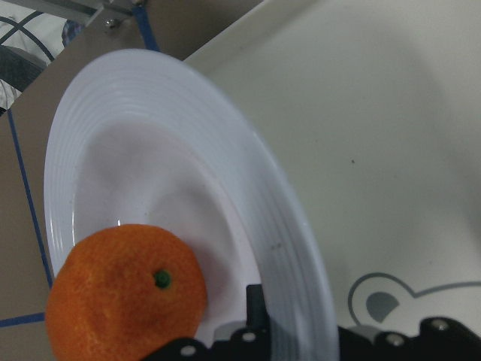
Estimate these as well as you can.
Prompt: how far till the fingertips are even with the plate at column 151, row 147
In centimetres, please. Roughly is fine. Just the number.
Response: 1

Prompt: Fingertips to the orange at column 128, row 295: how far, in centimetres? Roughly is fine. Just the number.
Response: 6

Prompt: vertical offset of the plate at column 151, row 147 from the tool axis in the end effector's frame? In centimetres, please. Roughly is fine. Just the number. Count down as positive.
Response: -7

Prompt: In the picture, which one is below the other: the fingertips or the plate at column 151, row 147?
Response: the fingertips

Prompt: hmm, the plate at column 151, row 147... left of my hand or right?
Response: left

